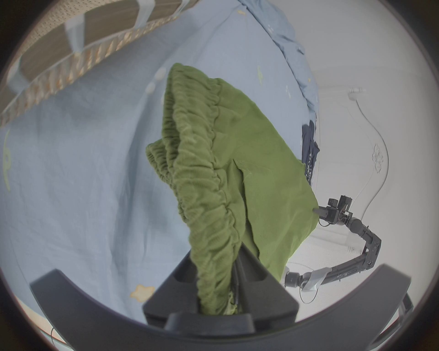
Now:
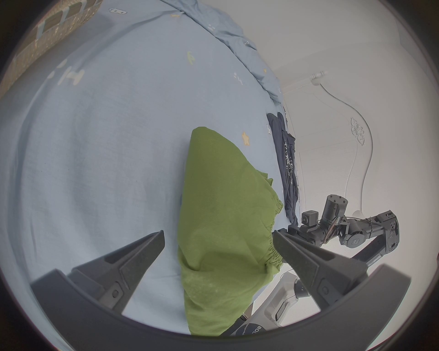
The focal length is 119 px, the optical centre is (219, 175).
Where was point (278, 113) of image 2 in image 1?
[310, 121]
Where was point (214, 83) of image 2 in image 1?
[274, 103]
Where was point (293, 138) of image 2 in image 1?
[318, 149]
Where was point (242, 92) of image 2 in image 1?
[289, 108]
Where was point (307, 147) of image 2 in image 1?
[328, 159]
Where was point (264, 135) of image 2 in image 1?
[297, 148]
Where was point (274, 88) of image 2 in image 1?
[313, 97]
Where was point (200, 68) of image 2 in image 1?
[266, 88]
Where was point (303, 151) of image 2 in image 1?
[323, 162]
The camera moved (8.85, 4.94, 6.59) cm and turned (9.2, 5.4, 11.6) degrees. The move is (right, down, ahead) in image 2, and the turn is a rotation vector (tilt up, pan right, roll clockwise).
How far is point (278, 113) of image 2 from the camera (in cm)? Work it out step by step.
In image 1: (310, 121)
Lens distortion: too large to triangulate
Depth ≈ 69.3 cm
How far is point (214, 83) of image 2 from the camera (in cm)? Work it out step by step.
In image 1: (274, 103)
Lens distortion: too large to triangulate
Depth ≈ 22.7 cm
